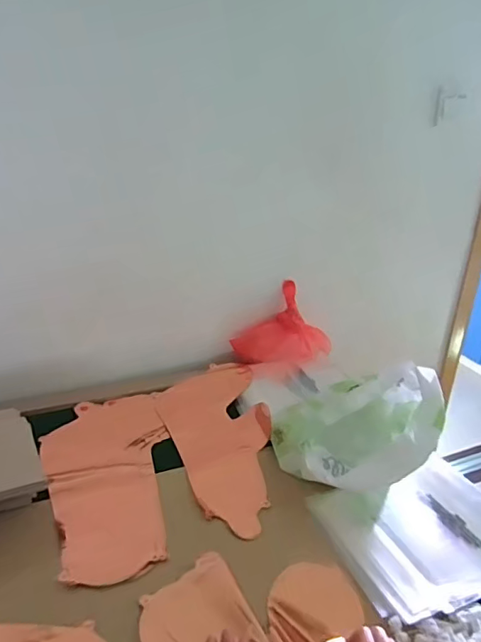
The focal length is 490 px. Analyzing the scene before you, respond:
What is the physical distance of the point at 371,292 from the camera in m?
1.271

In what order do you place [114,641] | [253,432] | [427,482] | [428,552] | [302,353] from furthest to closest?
[302,353] > [253,432] > [427,482] > [428,552] > [114,641]

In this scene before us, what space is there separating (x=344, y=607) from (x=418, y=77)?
1.143 metres

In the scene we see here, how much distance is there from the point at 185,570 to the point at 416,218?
99.0 cm

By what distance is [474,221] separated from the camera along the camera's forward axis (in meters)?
1.322

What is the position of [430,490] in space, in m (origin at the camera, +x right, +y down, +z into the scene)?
(0.299, 0.266, 0.767)

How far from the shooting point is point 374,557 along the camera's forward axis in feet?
2.156

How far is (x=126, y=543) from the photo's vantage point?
0.674 metres

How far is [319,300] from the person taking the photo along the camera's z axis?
123.4 centimetres

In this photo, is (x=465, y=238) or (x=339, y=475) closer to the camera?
(x=339, y=475)

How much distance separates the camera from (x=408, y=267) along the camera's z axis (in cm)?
129.3

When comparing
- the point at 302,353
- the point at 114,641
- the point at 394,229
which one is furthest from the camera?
the point at 394,229

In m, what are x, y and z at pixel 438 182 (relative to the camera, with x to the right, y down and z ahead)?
(0.494, -0.347, 1.222)

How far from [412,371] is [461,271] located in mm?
690

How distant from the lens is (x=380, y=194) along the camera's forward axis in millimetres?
1197

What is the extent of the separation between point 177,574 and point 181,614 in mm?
61

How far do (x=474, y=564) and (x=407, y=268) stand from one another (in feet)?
2.635

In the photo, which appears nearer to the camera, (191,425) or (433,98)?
(191,425)

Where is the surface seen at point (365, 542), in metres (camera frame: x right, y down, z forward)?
(0.173, 0.309, 0.681)

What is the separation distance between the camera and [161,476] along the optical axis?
78.9 centimetres

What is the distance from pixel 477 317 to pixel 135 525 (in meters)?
2.328

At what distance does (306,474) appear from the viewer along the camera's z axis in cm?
70.5

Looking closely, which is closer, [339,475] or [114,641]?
[114,641]
